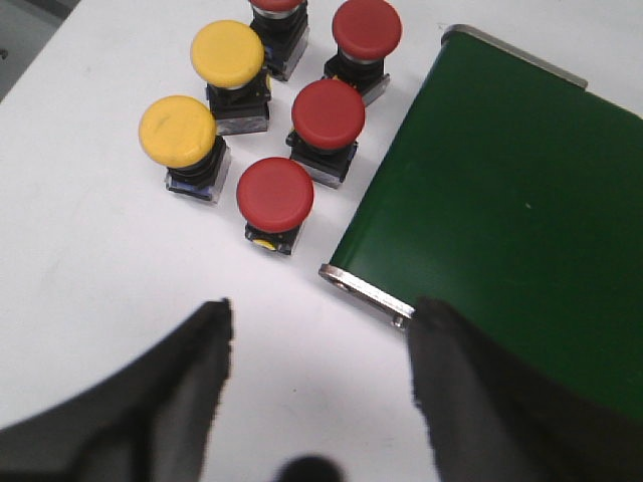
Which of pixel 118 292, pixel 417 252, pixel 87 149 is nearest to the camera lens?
pixel 417 252

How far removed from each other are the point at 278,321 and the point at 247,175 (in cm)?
10.1

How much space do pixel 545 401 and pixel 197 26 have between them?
339mm

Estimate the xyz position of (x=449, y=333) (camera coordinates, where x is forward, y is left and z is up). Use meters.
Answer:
(0.098, -0.025, -0.023)

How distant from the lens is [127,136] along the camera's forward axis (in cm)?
32.4

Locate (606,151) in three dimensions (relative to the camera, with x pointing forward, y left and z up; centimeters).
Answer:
(26.3, -15.0, 3.6)

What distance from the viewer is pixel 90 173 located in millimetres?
316

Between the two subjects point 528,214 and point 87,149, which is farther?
point 87,149

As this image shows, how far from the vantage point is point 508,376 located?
8.3 centimetres

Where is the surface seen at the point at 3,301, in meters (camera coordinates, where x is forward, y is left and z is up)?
(0.294, 0.189, -0.049)

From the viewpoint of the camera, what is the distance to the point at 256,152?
0.33 metres

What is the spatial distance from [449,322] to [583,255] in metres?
0.18

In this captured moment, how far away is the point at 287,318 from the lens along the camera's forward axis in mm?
300

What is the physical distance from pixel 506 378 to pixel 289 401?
22.6cm

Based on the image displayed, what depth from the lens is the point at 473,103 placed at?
10.47 inches

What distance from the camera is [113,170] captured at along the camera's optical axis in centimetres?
31.8

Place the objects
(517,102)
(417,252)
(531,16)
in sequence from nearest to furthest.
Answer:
1. (417,252)
2. (517,102)
3. (531,16)

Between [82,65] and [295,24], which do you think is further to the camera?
[82,65]

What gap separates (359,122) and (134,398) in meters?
0.20

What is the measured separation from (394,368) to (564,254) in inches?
4.56

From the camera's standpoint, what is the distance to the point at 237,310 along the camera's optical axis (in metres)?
0.30

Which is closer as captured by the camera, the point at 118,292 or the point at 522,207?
the point at 522,207

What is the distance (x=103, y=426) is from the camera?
6.6 centimetres
